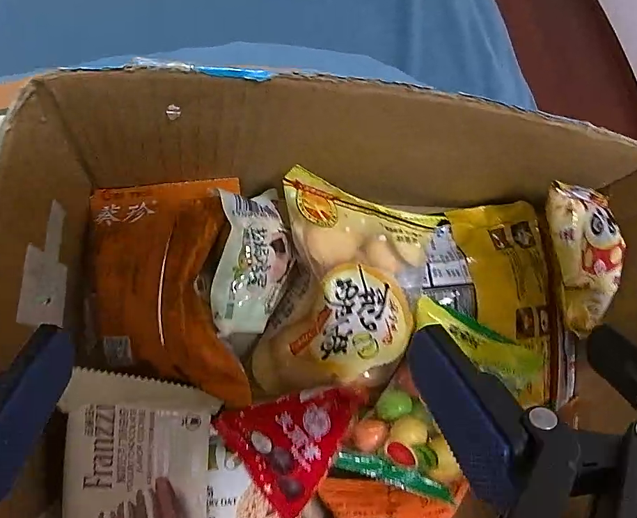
Would you say pixel (191, 290) sits under 15 inches away from the camera?
Yes.
Let me know the depth of the red triangular pack at (292, 442).
The depth of the red triangular pack at (292, 442) is 6.2 inches.
Given the beige wafer packet at (131, 491) and the orange packet at (166, 282), return the one farther from the camera.
Comparing the orange packet at (166, 282) and the beige wafer packet at (131, 491), the more distant object is the orange packet.
how far the snack-filled cardboard box at (124, 122) from the red triangular pack at (292, 442)
The distance of the snack-filled cardboard box at (124, 122) from the red triangular pack at (292, 442) is about 5.3 inches.
The snack-filled cardboard box at (124, 122) closer than 2 inches to the lens?
No.
